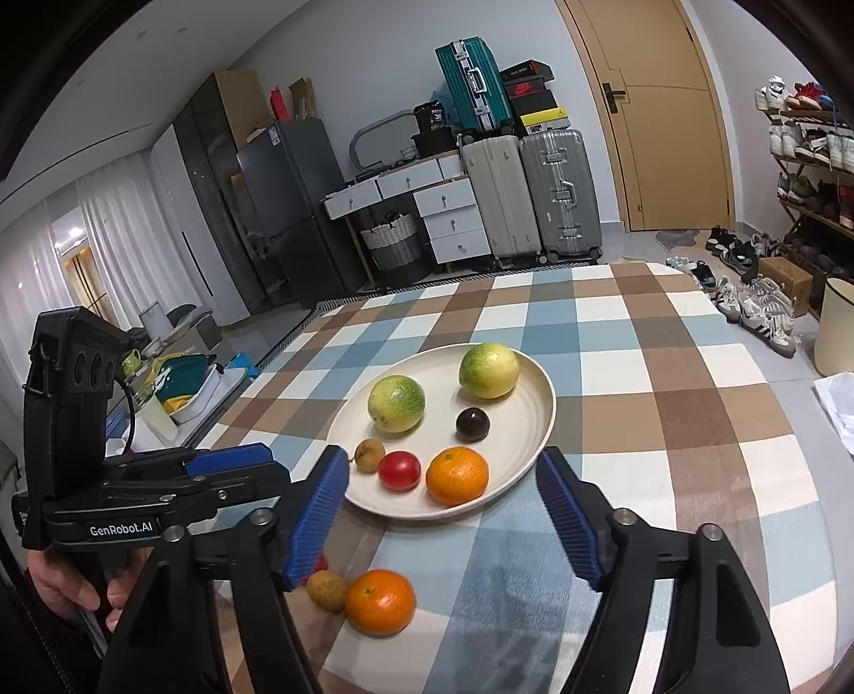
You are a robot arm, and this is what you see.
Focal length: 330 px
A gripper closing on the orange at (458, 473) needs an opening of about 4.2 cm.
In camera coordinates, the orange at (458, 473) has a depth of 19.9 cm.
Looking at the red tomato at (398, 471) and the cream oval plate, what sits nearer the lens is the red tomato.
